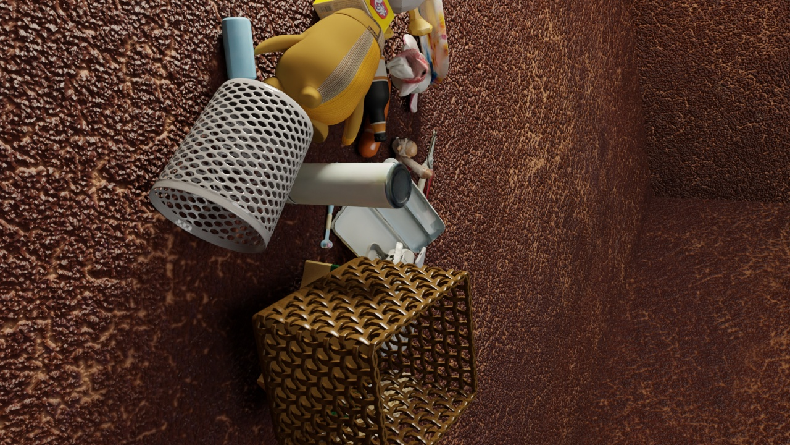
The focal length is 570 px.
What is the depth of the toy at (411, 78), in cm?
110.6
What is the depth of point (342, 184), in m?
0.825
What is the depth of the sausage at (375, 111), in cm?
107.7
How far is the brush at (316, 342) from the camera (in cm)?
99.6
